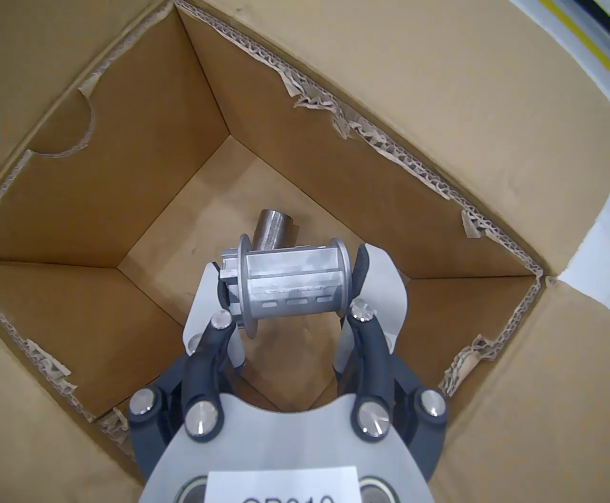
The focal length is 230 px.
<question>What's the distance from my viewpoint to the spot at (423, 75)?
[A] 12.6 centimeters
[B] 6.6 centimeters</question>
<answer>[A]</answer>
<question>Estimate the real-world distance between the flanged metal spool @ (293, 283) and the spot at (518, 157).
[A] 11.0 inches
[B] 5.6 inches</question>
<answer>[B]</answer>
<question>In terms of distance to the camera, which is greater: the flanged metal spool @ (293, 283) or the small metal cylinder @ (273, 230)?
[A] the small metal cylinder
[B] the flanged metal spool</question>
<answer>[A]</answer>
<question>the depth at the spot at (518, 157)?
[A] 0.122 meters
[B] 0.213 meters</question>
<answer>[A]</answer>
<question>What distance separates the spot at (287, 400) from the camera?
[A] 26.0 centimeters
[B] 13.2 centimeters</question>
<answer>[A]</answer>
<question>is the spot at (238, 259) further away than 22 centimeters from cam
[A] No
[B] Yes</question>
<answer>[A]</answer>
